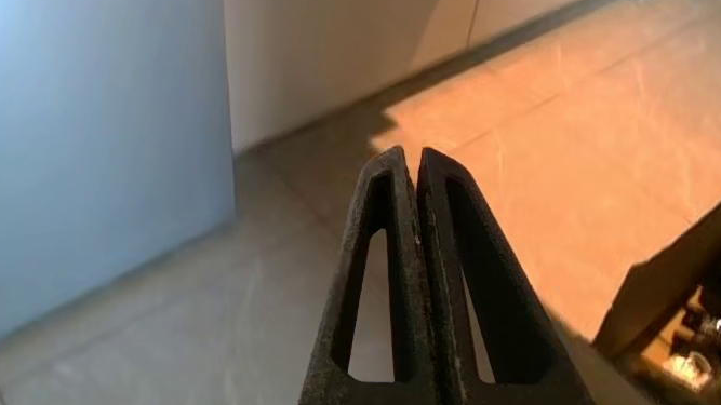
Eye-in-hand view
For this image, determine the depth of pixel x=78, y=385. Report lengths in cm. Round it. 107 cm.
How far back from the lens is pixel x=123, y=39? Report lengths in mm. 858 mm.
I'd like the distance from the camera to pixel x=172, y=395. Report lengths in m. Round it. 1.07 m.
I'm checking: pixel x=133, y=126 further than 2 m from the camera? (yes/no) No.
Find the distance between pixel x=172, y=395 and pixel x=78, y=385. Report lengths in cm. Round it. 14 cm.
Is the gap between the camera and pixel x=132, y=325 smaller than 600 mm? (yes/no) No.
